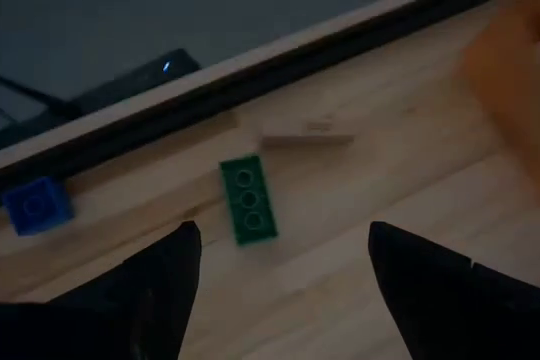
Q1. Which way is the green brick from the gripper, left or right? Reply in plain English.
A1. The side of the gripper that the green brick is on is the left.

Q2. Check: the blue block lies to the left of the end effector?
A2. Yes.

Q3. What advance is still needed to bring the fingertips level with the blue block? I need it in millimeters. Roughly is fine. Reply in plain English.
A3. Along where the gripper points, the separation between its tips and the blue block is 111 mm.

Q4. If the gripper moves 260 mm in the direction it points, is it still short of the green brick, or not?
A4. No.

